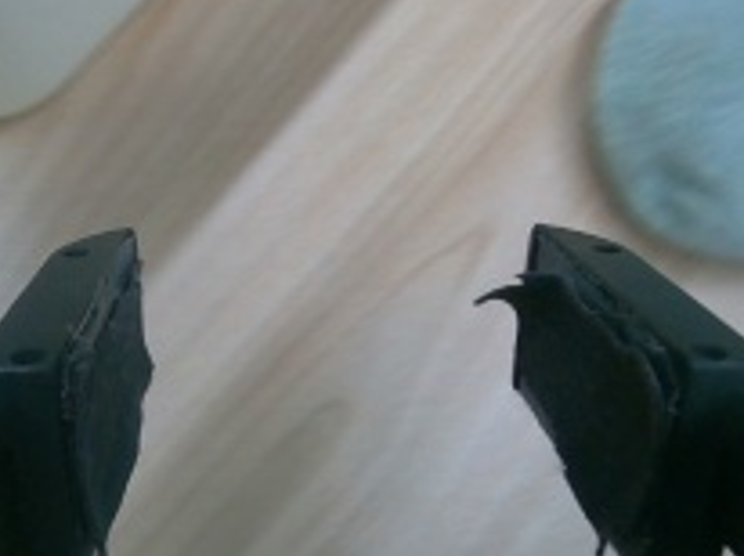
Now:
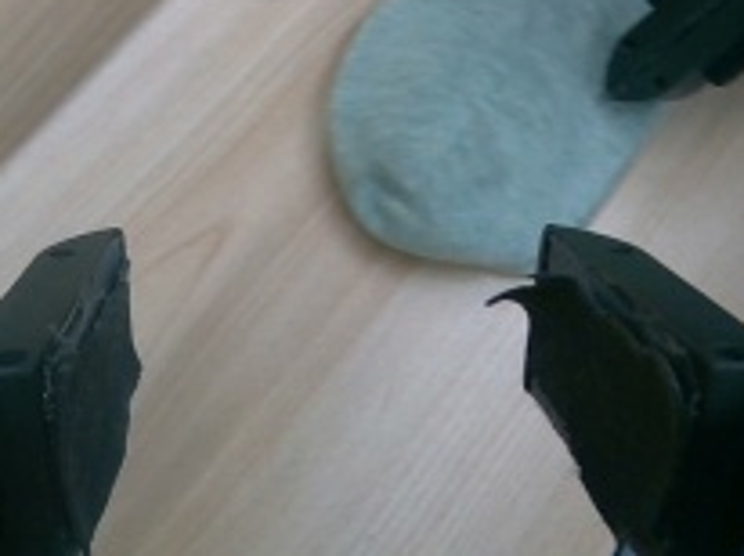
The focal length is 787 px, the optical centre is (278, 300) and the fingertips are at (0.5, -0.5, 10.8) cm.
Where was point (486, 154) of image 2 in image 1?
out of view
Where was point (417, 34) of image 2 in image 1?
[685, 12]
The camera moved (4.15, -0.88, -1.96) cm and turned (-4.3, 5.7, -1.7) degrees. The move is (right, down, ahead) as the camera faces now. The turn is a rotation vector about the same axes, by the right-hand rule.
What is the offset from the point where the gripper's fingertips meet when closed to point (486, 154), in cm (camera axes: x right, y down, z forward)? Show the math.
Same point in image 1: out of view, so can't triangulate
Depth ≈ 20.4 cm
Right of the camera = (x − centre x) × depth ÷ focal length = (486 − 278) × 20.4 ÷ 787 = 5.4 cm
Down from the camera = (y − centre y) × depth ÷ focal length = (154 − 300) × 20.4 ÷ 787 = -3.8 cm
From the fingertips = (right, down, depth) − fingertips = (5.4, -3.8, 20.4) − (0.5, -0.5, 10.8) = (4.9, -3.3, 9.6) cm
Would closing now pinch that exact spot? no
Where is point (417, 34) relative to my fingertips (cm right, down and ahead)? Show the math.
Same point in image 1: (685, 12)
Lens distortion: small
Without the rotation = (685, 12) rotated by (4.3, -5.7, 1.7) degrees = (609, -31)
Shift in x = 609 − 417 = 192 px
Pixels from centre = 609 − 278 = 331 px
Depth = (focal length × move right − pixels from centre × move ahead) ÷ shift = (787 × 4.15 − 331 × (-1.96)) ÷ 192 = (3266.05 − (-648.76)) ÷ 192 = 3914.81 ÷ 192 = 20.4 cm
Right of the camera = (x − centre x) × depth ÷ focal length = (417 − 278) × 20.4 ÷ 787 = 3.6 cm
Down from the camera = (y − centre y) × depth ÷ focal length = (34 − 300) × 20.4 ÷ 787 = -6.9 cm
From the fingertips = (right, down, depth) − fingertips = (3.6, -6.9, 20.4) − (0.5, -0.5, 10.8) = (3.1, -6.4, 9.6) cm
Would closing now pinch that exact spot? no
